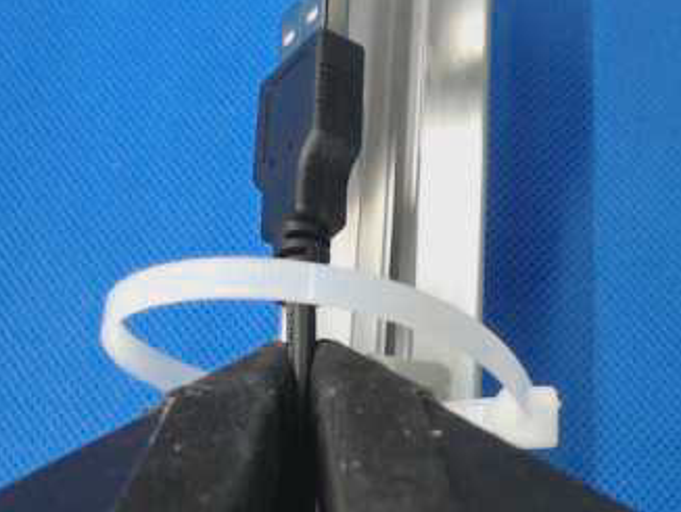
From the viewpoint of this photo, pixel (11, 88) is 0.241 meters away.
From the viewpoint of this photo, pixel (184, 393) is 0.136 meters away.
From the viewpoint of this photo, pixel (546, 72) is 0.242 meters away.
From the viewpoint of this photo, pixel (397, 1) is 0.235 meters away.
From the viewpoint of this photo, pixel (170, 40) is 0.245 meters away.
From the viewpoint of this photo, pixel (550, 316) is 0.221 meters away.
